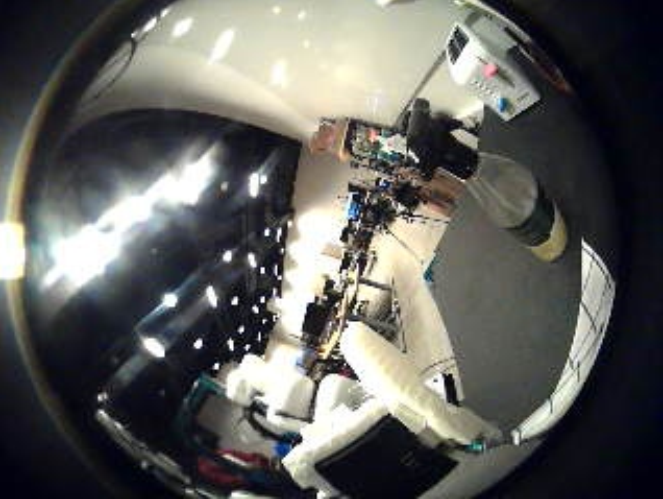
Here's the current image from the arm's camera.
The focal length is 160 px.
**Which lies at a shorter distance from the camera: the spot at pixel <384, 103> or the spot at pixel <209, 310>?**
The spot at pixel <384, 103>.

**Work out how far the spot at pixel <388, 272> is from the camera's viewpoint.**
2.95 meters.

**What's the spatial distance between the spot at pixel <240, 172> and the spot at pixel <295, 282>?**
4.62 meters.

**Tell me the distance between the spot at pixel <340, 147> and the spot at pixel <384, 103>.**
0.77 meters.

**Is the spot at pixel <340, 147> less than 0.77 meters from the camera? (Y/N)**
N.

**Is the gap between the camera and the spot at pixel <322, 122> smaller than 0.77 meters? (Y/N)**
N.

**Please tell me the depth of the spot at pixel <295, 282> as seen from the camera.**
6.41 meters.

